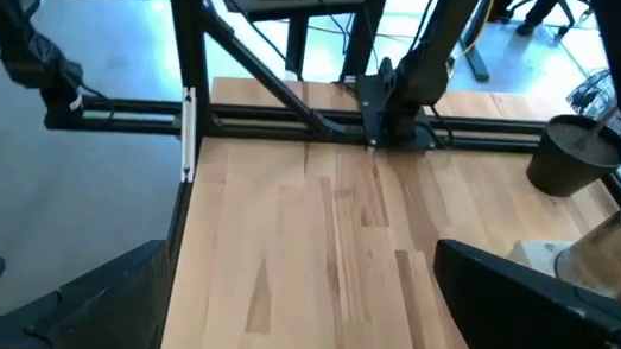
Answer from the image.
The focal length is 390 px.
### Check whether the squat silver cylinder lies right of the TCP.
Yes

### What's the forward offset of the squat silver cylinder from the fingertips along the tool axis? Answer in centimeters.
20.1

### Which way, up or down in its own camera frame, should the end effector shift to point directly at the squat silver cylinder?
down

